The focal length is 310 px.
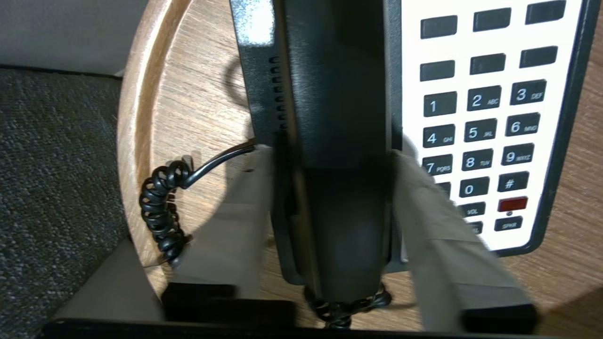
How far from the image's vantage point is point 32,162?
0.347 m

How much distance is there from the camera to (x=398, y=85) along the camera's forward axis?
0.139 metres

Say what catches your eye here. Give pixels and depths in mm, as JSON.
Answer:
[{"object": "handset", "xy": [338, 117], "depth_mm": 87}]

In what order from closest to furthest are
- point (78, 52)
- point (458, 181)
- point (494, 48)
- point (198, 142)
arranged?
point (494, 48) → point (458, 181) → point (198, 142) → point (78, 52)

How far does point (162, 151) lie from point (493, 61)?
0.607 ft

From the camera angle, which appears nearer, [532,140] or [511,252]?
[532,140]

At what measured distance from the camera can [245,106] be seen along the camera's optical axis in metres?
0.186

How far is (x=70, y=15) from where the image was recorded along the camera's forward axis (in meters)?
0.355

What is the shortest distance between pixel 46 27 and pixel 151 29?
291 mm

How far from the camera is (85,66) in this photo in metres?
0.494

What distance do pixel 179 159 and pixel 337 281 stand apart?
134 millimetres

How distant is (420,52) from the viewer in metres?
0.136

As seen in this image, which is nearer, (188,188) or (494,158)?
(494,158)

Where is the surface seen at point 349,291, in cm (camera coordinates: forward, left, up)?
(11.0, -1.6, -4.2)

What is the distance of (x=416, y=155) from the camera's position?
0.501 feet

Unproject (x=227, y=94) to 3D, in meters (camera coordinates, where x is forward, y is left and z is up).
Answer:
(0.185, 0.046, 0.047)

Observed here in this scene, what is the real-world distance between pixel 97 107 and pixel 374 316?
1.712ft

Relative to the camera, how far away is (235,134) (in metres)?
0.192
